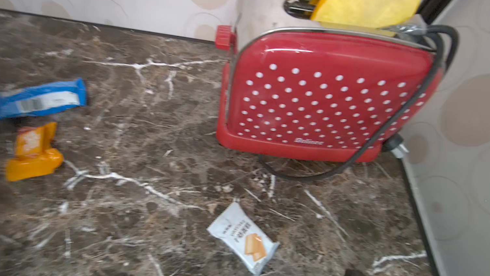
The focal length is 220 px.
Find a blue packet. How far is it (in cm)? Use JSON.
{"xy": [43, 100], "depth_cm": 34.5}
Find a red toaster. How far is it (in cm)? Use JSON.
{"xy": [322, 90], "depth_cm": 24.7}
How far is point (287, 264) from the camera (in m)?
0.295
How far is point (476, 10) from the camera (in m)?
0.354
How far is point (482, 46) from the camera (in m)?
0.339
